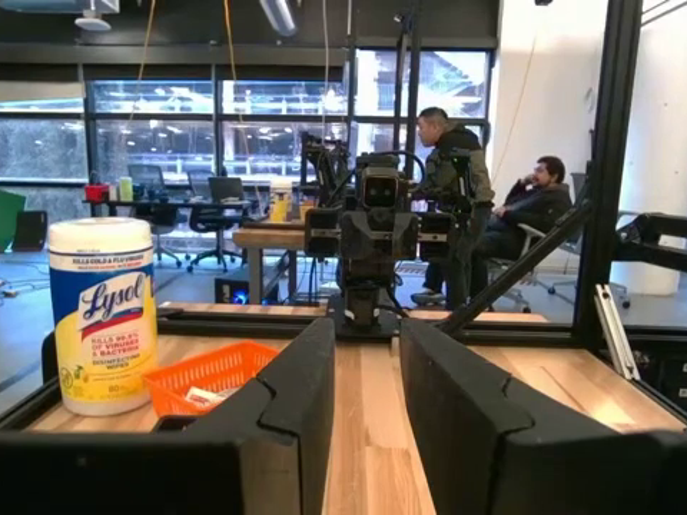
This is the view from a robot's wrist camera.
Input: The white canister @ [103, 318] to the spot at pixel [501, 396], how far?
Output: Close to 51.4 centimeters.
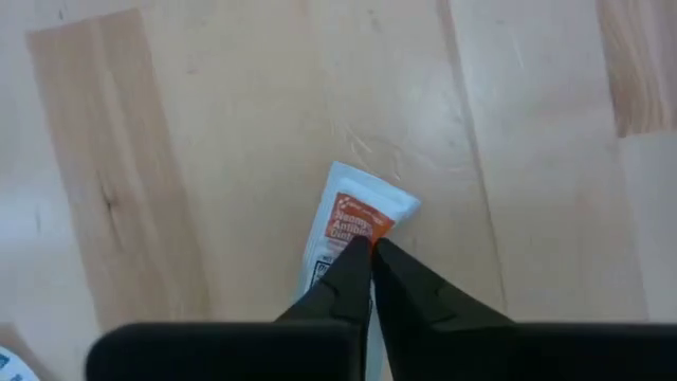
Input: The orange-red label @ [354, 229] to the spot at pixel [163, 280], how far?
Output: Close to 5.9 centimeters.
